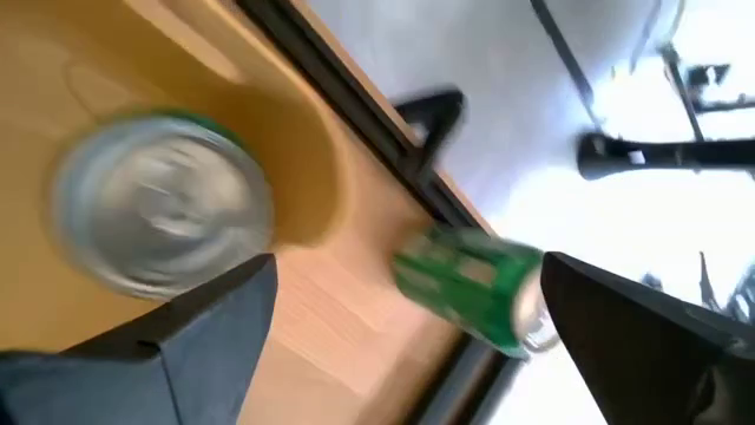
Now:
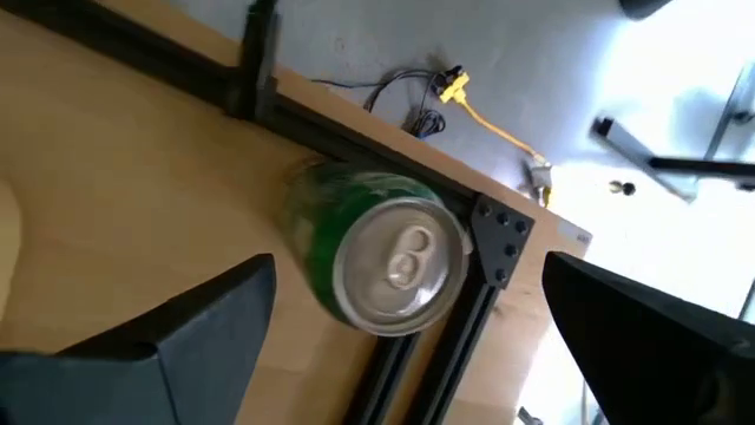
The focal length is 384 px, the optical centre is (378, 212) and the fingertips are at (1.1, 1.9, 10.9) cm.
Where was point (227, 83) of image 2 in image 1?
[408, 158]
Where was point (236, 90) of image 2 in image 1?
[414, 165]
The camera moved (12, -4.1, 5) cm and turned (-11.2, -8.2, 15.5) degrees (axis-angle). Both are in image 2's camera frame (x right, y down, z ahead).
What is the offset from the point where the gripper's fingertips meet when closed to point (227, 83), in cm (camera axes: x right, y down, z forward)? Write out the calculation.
In image 1: (408, 158)
Lens distortion: small
With the camera's turn undone = (408, 158) rotated by (11.2, 8.2, -15.5) degrees = (439, 63)
Disparity in x = 439 - 227 = 212 px
Pixels from centre = 439 - 378 = 61 px
Depth = (focal length * move right - pixels from centre * move ahead) / disparity = (384 * 12 - 61 * 5) / 212 = (4608 - 305) / 212 = 4303 / 212 = 20.3 cm
Right of the camera = (x - centre x) * depth / focal length = (227 - 378) * 20.3 / 384 = -8.0 cm
Down from the camera = (y - centre y) * depth / focal length = (83 - 212) * 20.3 / 384 = -6.8 cm
From the fingertips = (right, down, depth) - fingertips = (-8.0, -6.8, 20.3) - (1.1, 1.9, 10.9) = (-9.1, -8.7, 9.4) cm
Between the fingers? no
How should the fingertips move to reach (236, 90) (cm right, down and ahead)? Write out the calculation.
In image 1: (414, 165)
Lens distortion: small
With the camera's turn undone = (414, 165) rotated by (11.2, 8.2, -15.5) degrees = (448, 68)
Disparity in x = 448 - 236 = 212 px
Pixels from centre = 448 - 378 = 70 px
Depth = (focal length * move right - pixels from centre * move ahead) / disparity = (384 * 12 - 70 * 5) / 212 = (4608 - 350) / 212 = 4258 / 212 = 20.1 cm
Right of the camera = (x - centre x) * depth / focal length = (236 - 378) * 20.1 / 384 = -7.4 cm
Down from the camera = (y - centre y) * depth / focal length = (90 - 212) * 20.1 / 384 = -6.4 cm
From the fingertips = (right, down, depth) - fingertips = (-7.4, -6.4, 20.1) - (1.1, 1.9, 10.9) = (-8.5, -8.3, 9.2) cm
Between the fingers? no
